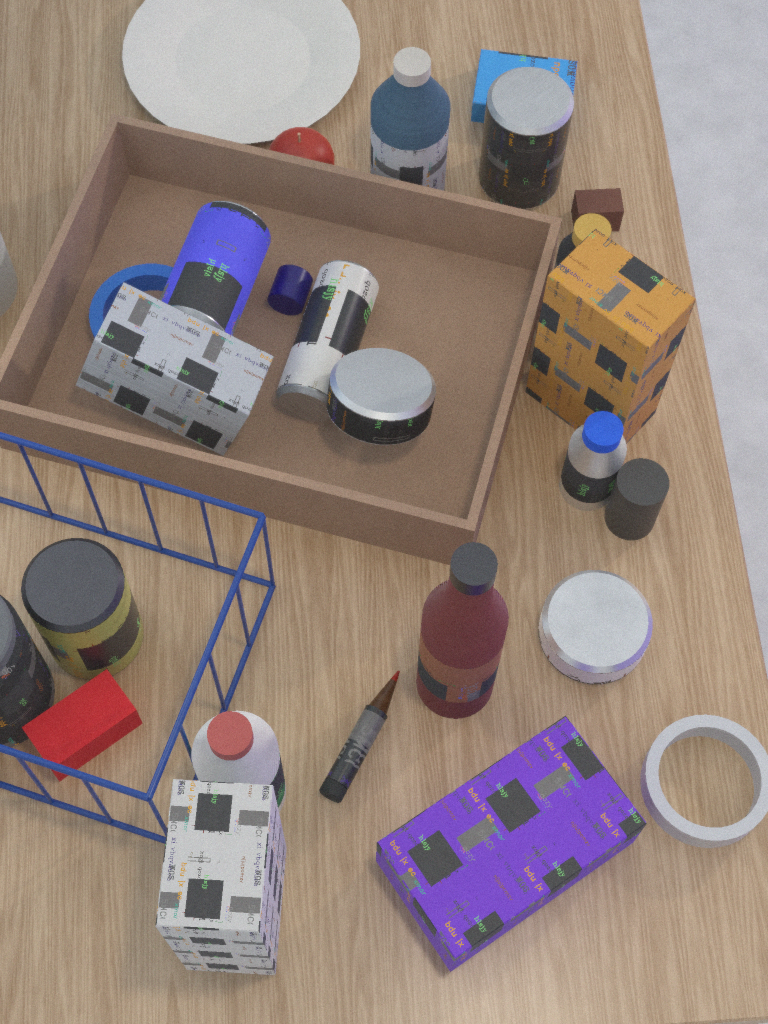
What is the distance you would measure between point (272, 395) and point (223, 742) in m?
0.375

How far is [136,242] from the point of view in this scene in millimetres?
1325

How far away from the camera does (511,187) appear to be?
131.7 centimetres

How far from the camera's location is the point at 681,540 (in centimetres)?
121.0

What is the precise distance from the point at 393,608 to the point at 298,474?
0.460 feet

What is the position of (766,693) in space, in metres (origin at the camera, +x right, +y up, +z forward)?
(0.296, -0.140, 1.155)

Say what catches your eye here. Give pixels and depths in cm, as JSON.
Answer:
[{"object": "bottle", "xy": [239, 752], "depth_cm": 97.7}, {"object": "cylinder", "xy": [636, 499], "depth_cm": 115.1}]

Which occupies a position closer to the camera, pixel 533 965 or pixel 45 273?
pixel 533 965

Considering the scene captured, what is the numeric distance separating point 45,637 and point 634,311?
0.492m

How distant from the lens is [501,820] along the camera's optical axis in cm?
104.8

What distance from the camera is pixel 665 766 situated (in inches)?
44.46

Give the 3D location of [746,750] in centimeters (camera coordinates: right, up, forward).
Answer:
(27.1, -17.9, 111.8)

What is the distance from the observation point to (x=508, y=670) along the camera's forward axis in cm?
116.1

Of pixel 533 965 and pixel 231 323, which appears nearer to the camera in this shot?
pixel 533 965

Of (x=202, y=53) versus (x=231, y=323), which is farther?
(x=202, y=53)

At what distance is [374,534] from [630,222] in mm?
394

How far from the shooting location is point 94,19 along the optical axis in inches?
56.62

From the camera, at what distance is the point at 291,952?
1068 mm
